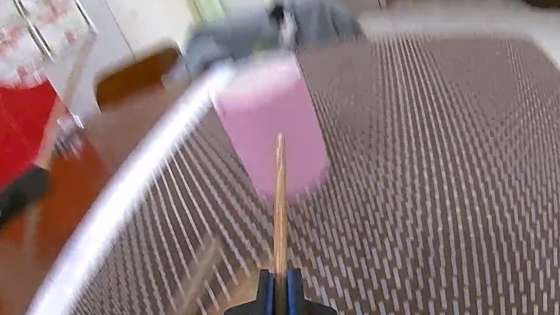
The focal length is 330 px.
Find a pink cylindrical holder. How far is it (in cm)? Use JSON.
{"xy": [267, 100], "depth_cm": 25.3}
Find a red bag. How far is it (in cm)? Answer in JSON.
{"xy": [10, 117], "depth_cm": 67.7}
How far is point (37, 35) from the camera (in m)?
0.879
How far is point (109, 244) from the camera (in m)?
0.367
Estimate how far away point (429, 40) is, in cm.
47.7
